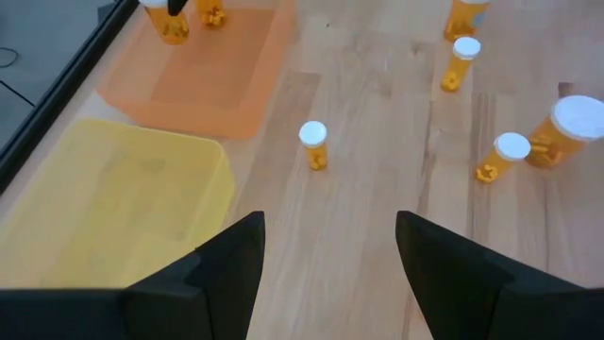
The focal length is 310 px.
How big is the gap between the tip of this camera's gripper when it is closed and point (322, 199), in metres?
0.219

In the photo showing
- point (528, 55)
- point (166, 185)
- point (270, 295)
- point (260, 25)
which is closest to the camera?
point (270, 295)

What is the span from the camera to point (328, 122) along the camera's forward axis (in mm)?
370

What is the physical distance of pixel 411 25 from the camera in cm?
42.5

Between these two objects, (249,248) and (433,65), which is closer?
(249,248)

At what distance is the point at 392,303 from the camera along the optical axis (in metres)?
0.277

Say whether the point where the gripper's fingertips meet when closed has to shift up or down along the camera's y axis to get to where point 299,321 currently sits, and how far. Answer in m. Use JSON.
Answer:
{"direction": "down", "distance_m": 0.117}

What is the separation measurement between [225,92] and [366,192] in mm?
231

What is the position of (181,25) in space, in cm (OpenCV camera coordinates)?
(-15.3, -18.4, 37.7)

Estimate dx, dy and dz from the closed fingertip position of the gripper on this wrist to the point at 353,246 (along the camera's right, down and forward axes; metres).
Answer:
(0.038, 0.054, 0.193)

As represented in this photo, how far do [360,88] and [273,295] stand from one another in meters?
0.264

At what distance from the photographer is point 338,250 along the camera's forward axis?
0.303 meters

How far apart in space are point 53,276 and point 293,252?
25.8 cm

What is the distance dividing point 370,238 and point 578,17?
0.409m

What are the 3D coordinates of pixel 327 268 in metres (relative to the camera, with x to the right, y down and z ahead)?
(0.023, 0.093, 0.297)

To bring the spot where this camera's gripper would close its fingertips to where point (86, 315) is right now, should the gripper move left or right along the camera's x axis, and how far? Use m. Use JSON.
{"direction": "left", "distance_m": 0.036}

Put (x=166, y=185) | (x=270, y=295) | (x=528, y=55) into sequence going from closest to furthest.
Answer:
(x=270, y=295)
(x=166, y=185)
(x=528, y=55)

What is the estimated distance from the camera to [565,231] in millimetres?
287

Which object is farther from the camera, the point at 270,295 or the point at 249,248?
the point at 270,295

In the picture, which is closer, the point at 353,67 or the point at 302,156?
the point at 302,156

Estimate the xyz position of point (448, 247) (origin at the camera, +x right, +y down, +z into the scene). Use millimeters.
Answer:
(36, 19, 76)

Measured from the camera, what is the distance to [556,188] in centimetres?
30.6

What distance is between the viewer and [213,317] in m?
0.063

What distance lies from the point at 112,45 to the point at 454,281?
573 mm

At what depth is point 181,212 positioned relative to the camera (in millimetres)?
339

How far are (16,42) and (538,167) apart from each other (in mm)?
2677

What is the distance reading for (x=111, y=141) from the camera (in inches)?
14.12
